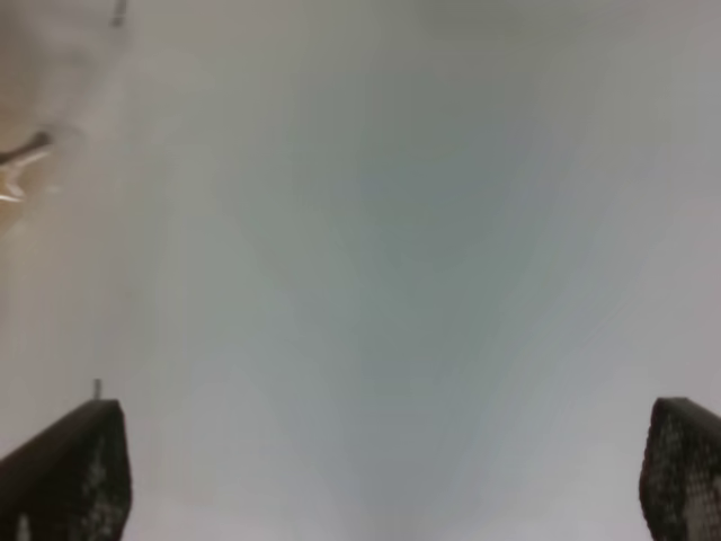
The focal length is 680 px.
The camera's distance to the spot at x=208, y=431 comes out to 11 in.
Seen from the camera, the spot at x=320, y=18 lies at a depth of 10 in.
Along the camera's viewing axis, the spot at x=234, y=159 is 10 in out.
Between the spot at x=208, y=431 and the spot at x=320, y=18, the distance is 7 in.
Seen from the camera, the spot at x=110, y=168 lies at a depth of 10 in.
Relative to the camera, the spot at x=578, y=18 sits at a depth of 9 in.
